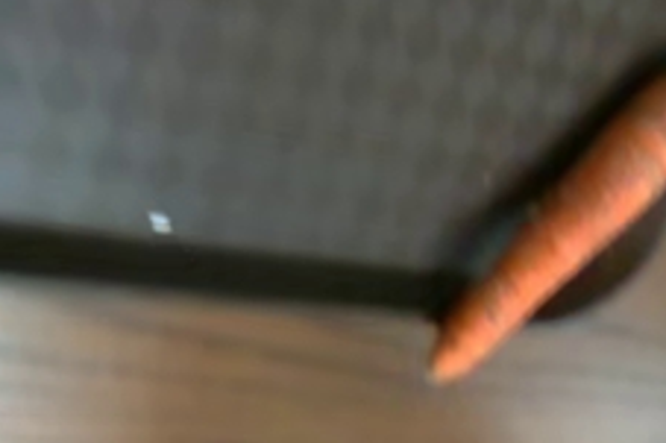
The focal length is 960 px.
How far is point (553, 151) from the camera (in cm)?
32.6
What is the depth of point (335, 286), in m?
0.310
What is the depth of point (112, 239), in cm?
27.5
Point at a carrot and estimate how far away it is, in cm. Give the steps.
Pixel: (643, 151)
Edge pixels: (542, 203), (594, 255)
Size in pixels = √((594 - 542)² + (255 - 203)²) = 74 px
Physical size ≈ 2.4 cm
Depth = focal length × physical size / size in pixels = 960 × 2.4 / 74 = 31.1 cm
